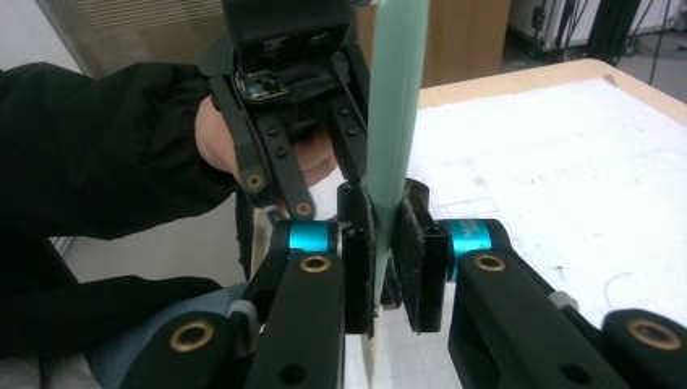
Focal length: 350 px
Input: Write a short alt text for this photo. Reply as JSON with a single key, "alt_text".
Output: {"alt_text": "Black gripper jaws holding a pale green object upright beside a white-topped table, with a person's hand in another black device behind it."}
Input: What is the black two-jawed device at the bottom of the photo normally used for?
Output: Gripping and holding objects
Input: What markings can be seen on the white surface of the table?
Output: Faint lines and small dark marks
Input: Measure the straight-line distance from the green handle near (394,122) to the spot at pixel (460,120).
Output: 44.8 centimeters
